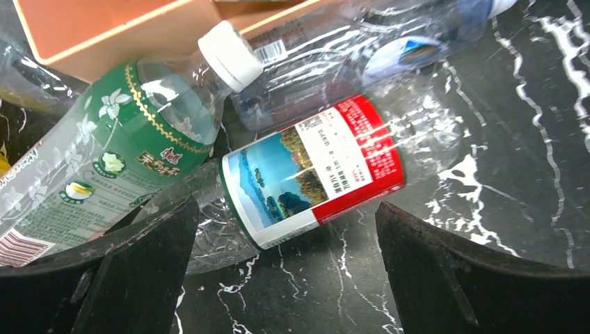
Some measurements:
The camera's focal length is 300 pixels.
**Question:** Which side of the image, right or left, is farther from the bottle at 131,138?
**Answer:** right

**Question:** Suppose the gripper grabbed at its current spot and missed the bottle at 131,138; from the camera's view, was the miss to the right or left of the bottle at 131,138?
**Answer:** right

